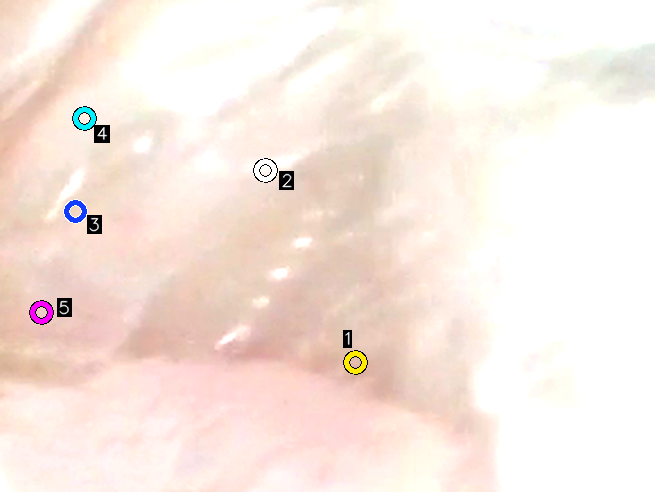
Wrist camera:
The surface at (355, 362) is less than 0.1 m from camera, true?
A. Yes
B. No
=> A.
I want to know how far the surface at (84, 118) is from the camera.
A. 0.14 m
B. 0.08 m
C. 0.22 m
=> B.
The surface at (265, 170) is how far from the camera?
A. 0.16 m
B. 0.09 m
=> B.
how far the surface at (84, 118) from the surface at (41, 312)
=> 0.02 m
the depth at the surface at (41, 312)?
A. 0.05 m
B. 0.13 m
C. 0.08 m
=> C.
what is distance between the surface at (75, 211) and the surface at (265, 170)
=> 0.02 m
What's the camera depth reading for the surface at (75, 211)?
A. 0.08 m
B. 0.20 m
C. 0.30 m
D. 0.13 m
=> A.
